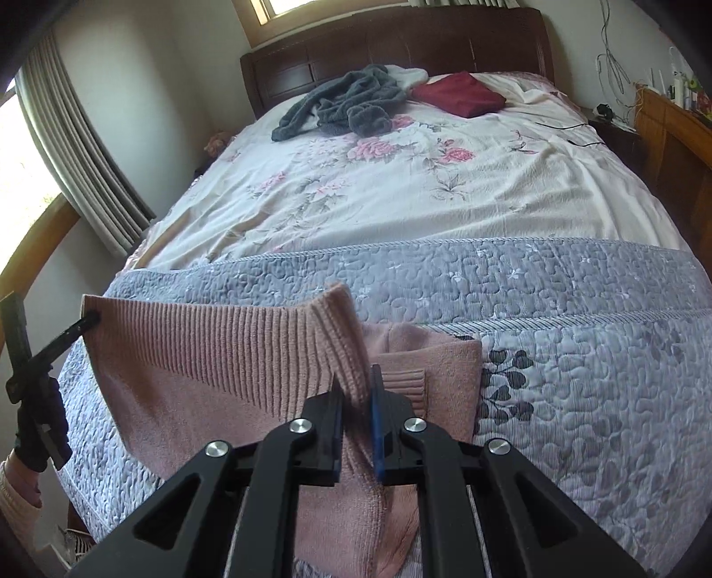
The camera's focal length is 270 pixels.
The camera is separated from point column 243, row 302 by 48.6 centimeters.
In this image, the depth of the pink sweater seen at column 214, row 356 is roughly 14.2 centimeters.
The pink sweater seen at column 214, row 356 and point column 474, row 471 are 14.3 centimeters apart.
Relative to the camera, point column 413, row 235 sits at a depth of 44.6 centimeters.
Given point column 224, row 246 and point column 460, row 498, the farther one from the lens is point column 224, row 246.
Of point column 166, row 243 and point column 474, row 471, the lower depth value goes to point column 474, row 471.
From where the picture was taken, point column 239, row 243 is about 59.3 centimeters away.
